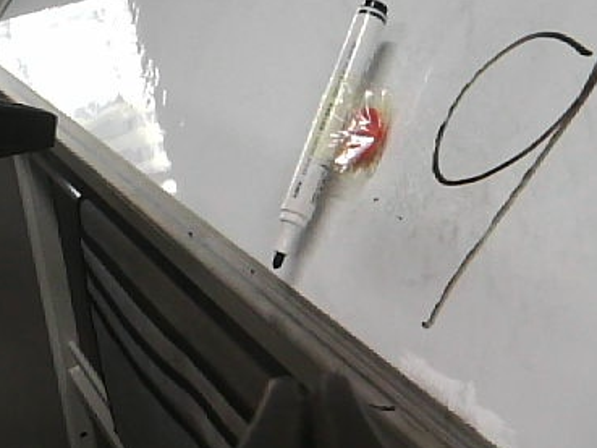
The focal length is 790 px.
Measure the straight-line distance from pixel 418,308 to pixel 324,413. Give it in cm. ~22.0 cm
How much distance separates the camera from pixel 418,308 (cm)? ~31.4 cm
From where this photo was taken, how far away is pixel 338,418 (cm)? ~9.7 cm
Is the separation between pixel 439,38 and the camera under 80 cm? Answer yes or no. yes
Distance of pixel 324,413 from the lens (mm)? ~98 mm
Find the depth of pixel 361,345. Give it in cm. ~32.5 cm
